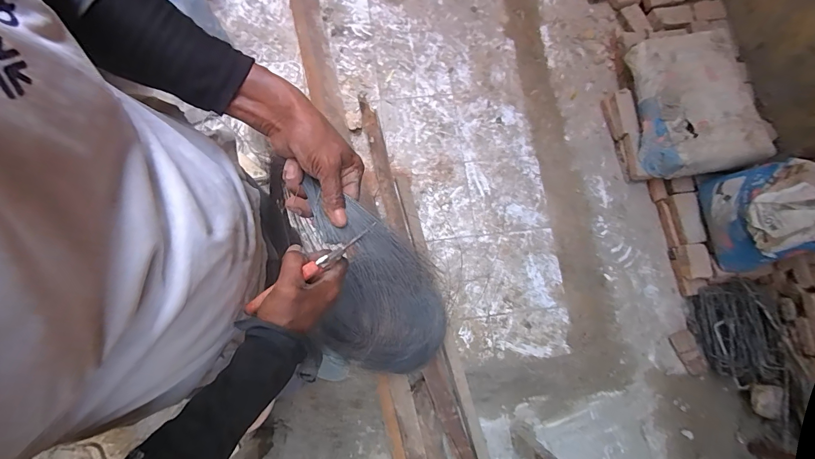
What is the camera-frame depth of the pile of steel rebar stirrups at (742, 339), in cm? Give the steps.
Edge pixels: (733, 278), (781, 384)
Actual size across the view ≈ 39.8 cm
Size in pixels = √((781 − 733)² + (384 − 278)²) = 116 px
Focal length ≈ 380 px
Depth = focal length × actual size ÷ size in pixels = 380 × 39.8 ÷ 116 = 130.4 cm
